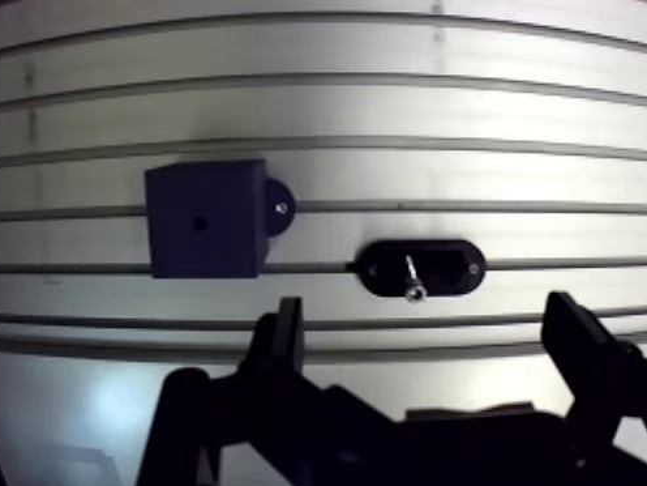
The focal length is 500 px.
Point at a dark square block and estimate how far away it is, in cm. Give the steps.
Position in the image: (205, 196)
Endpoints: (205, 163), (207, 278)
Apparent size = sqrt((207 - 205)**2 + (278 - 163)**2) = 115 px
Real size ~ 7.7 cm
Distance = focal length * real size / apparent size = 500 * 7.7 / 115 = 33.5 cm
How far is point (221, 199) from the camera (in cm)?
31.8
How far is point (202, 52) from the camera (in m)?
0.36
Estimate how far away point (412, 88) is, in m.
0.37
